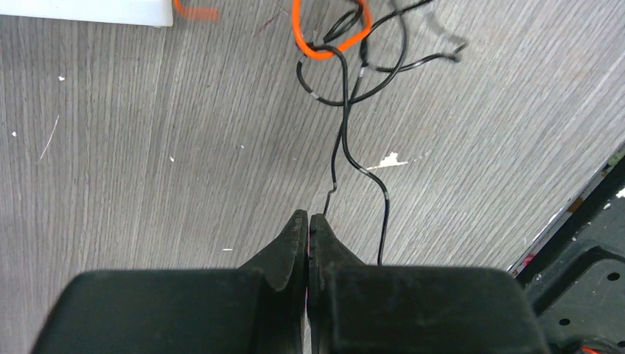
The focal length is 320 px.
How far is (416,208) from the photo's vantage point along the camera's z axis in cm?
18.6

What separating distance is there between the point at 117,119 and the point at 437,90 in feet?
0.58

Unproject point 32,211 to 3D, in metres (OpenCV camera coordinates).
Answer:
(-0.197, 0.023, 0.221)

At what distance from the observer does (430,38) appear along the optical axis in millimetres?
148

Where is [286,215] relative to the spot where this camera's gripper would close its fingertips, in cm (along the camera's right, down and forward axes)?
(-1.4, 0.5, 4.9)

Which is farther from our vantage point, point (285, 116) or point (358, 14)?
point (285, 116)

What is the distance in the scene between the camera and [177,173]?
0.639 feet

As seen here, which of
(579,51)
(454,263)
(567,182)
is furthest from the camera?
(454,263)

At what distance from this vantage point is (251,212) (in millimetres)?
200

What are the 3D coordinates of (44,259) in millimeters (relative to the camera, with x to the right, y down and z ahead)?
(-205, 62, 241)

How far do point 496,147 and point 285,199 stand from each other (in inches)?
4.70

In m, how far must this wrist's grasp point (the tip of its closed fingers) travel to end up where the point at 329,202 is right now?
0.04

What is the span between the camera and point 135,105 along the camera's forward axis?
17.9cm

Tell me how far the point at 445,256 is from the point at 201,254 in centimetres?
16.1

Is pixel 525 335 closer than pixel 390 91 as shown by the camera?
Yes

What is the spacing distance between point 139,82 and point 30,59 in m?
0.06

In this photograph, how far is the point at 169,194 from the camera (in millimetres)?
202

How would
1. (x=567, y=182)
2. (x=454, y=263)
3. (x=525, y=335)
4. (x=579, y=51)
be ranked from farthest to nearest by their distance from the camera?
(x=454, y=263), (x=567, y=182), (x=579, y=51), (x=525, y=335)

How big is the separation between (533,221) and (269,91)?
166mm

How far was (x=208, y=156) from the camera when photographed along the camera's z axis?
18.7cm

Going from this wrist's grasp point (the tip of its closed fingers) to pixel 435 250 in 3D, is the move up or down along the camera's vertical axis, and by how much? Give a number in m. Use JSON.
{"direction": "down", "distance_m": 0.026}

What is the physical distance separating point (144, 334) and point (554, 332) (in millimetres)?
257

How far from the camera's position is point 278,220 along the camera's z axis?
20.1cm

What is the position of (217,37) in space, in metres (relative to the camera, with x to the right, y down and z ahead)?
(-0.048, -0.071, 0.158)

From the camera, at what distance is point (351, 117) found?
0.17 metres

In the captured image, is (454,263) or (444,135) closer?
(444,135)

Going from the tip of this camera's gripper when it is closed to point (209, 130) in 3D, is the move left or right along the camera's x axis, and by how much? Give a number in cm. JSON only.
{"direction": "left", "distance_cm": 5.6}
